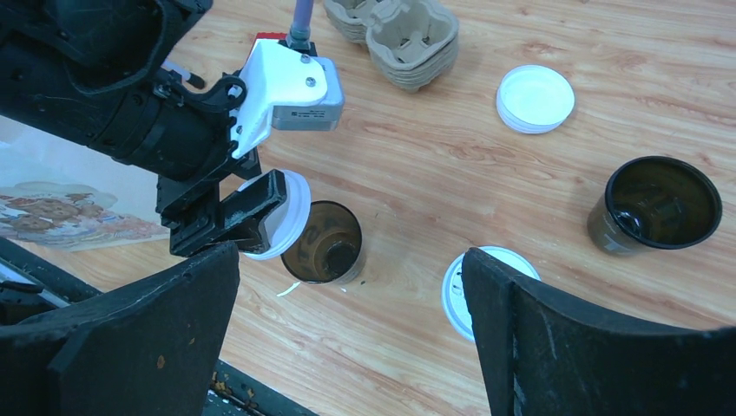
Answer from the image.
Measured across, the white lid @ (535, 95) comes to 3.8 in.
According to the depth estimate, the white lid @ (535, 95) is 18.7 in from the camera.
